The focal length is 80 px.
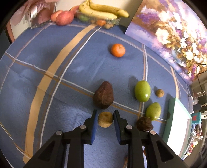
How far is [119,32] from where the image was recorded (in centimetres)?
26.6

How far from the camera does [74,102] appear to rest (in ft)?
0.47

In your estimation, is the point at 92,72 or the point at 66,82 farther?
the point at 92,72

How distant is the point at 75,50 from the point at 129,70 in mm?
151

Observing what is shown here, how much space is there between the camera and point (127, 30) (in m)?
0.25

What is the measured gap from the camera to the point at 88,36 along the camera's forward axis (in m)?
0.20

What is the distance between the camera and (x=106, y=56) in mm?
194

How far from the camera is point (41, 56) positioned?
14.8cm

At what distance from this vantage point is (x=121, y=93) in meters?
0.17

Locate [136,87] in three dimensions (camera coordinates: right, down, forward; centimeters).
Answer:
(7.2, -0.8, 17.3)

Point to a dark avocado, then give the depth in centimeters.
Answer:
[103,95], 13.3 centimeters

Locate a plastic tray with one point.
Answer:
(117, 21)

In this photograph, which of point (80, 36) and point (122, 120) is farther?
point (80, 36)

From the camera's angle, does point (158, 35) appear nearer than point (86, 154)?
No

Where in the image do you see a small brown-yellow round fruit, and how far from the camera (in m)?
(105, 119), 0.106 m

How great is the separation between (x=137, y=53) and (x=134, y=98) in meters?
0.17

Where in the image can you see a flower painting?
(168,29)

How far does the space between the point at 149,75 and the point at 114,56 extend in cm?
12.3

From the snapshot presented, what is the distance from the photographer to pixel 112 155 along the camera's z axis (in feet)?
0.41

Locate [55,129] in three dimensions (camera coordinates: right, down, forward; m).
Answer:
(-0.093, 0.074, 0.116)

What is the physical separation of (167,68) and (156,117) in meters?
0.28
